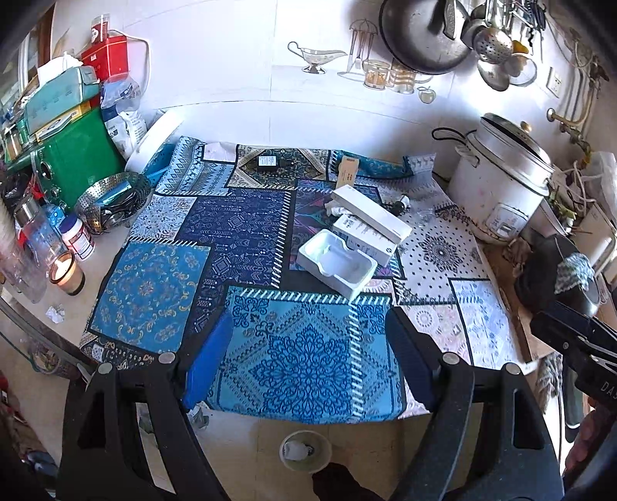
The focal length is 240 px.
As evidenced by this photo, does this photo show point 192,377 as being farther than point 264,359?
No

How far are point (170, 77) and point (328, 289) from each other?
0.616 meters

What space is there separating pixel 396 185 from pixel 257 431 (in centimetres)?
100.7

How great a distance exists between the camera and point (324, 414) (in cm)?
23.2

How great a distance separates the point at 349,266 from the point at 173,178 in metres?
0.446

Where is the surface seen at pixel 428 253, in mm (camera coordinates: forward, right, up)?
(423, 233, -10)

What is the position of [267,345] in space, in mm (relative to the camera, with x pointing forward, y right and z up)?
(284, -54, -124)

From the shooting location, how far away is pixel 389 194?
0.546 metres

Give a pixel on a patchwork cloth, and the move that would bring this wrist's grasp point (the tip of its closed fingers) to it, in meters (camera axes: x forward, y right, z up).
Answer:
(162, 301), offset (0.171, -0.221, -0.044)

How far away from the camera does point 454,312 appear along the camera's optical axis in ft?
1.104

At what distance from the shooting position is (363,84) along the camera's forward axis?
0.436 metres

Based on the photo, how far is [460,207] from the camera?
1.533 feet

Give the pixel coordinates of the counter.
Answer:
(69, 305)

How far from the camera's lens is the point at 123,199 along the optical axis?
1.183 feet

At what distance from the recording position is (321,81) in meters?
0.439

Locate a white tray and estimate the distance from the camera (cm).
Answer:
(338,266), 37.4 cm

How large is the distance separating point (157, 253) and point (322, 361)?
1.067 ft

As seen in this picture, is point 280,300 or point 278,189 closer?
point 280,300

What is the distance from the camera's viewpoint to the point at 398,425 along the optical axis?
0.748m

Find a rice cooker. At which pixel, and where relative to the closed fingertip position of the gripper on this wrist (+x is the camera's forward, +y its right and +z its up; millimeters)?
[501, 181], offset (219, 392, 171)

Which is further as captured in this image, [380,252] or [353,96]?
[353,96]
